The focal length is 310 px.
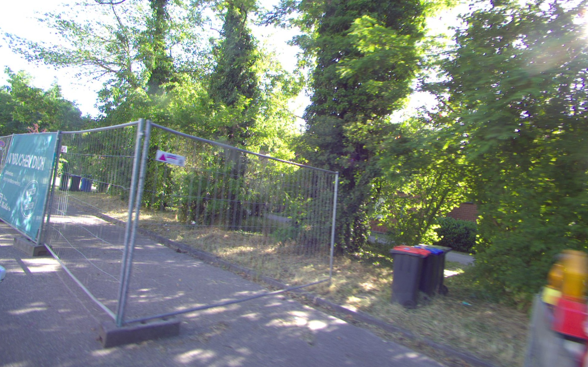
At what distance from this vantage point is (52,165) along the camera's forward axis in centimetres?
519

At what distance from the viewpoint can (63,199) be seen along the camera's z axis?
13.7 meters

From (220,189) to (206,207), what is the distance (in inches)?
29.6

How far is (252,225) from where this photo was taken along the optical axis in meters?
12.8

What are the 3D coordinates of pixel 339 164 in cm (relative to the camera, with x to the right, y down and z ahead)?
(104, -41, 703)

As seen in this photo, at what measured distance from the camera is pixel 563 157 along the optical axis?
435 cm

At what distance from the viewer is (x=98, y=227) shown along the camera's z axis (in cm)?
867

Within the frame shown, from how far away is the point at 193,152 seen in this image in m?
9.57

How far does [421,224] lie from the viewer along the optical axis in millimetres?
10321

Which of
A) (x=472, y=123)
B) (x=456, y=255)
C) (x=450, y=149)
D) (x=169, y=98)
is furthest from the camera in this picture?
(x=456, y=255)

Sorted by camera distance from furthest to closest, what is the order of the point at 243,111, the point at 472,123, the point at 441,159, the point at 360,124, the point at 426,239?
the point at 426,239 → the point at 243,111 → the point at 360,124 → the point at 441,159 → the point at 472,123

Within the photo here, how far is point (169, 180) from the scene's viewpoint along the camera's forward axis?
1292 centimetres

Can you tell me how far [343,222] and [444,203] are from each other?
4956 millimetres

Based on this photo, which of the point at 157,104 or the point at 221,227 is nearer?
the point at 221,227

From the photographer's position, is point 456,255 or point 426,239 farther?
point 456,255

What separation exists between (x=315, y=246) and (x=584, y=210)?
5219 mm

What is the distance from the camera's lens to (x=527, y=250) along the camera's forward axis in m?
4.85

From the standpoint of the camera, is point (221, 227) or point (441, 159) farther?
point (221, 227)

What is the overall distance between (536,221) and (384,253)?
5805 millimetres

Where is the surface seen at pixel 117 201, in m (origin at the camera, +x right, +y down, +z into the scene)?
(-8.13, 0.81, 14.43)

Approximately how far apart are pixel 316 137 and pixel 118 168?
1037cm

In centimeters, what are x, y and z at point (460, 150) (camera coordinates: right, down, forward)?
(308, -58, 571)

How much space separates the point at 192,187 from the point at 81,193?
1134 cm
